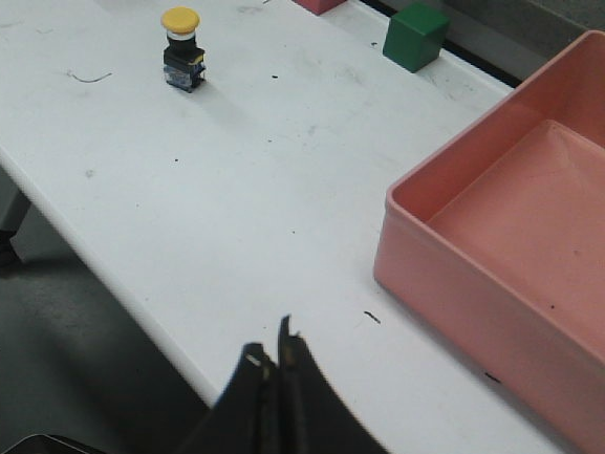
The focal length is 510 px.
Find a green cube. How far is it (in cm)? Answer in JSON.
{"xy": [417, 30], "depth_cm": 55.8}
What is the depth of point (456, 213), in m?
0.471
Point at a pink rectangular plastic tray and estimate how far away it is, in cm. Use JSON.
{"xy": [492, 245], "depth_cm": 45.2}
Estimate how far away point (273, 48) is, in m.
0.611
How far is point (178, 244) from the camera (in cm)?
44.4
